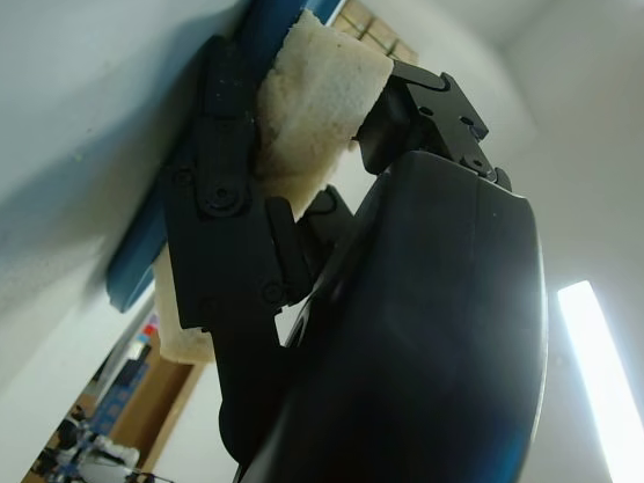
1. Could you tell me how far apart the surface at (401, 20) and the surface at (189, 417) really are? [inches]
Approximately 171.0 in
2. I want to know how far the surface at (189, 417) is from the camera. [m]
Approximately 3.213 m
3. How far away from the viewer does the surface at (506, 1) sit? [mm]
Approximately 3668 mm
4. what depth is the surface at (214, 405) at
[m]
Approximately 3.393 m
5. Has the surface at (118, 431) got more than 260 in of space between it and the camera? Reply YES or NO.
NO
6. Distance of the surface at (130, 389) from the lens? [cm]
Approximately 302.7 cm
